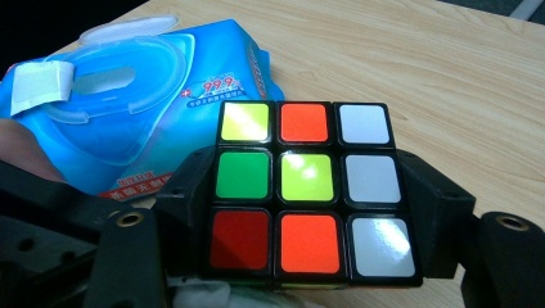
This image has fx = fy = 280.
[request] How far from the camera would you say the blue wipes pack at (x=127, y=102) is in centimetres?
[reply] 18.7 cm.
[request] Depth reading at the spot at (x=309, y=71) in centimetres?
[reply] 28.4 cm.
[request] Which one is deeper in the image, the spot at (x=187, y=130) or the spot at (x=323, y=141)?
[reply] The spot at (x=187, y=130).
[request] Tell me: the spot at (x=28, y=103) or the spot at (x=396, y=80), which is nearer the camera?
[reply] The spot at (x=28, y=103).
